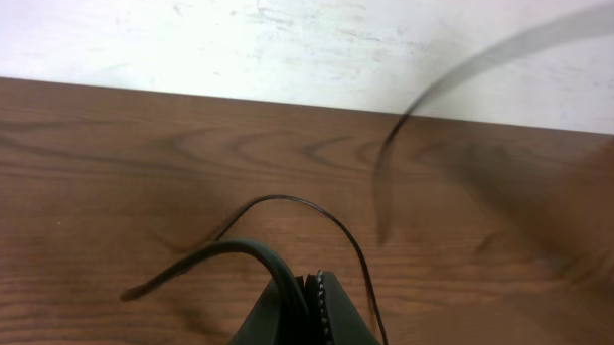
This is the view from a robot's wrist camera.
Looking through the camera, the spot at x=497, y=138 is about 0.689 meters away.
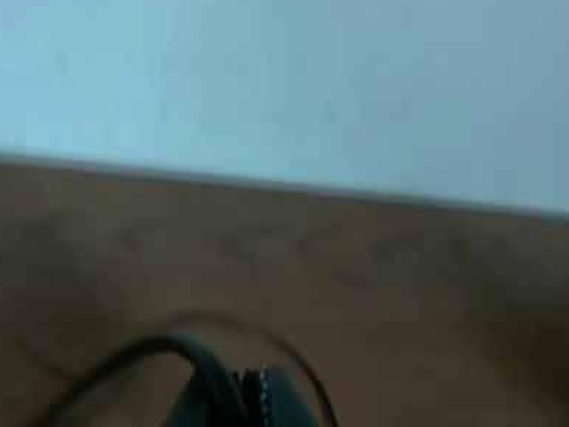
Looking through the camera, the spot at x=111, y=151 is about 0.521 meters away.
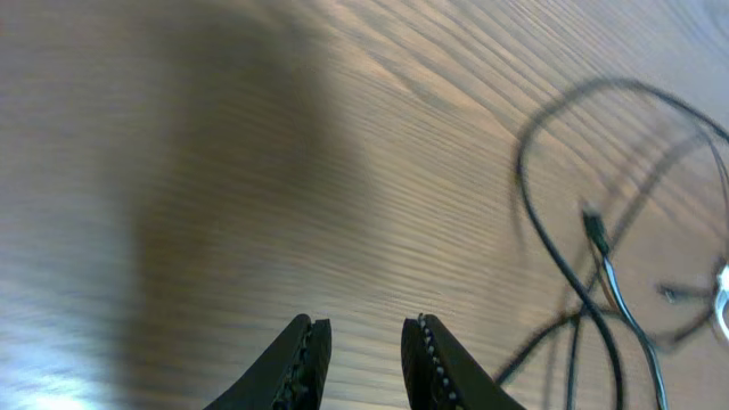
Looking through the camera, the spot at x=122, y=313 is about 0.136 meters away.
